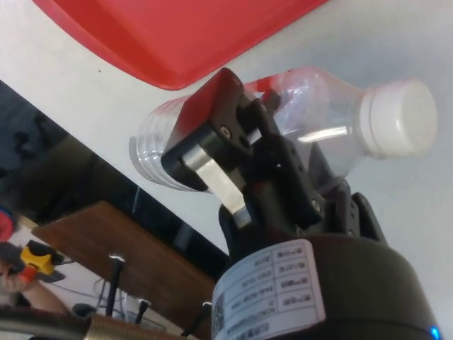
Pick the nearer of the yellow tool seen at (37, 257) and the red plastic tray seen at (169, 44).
The red plastic tray.
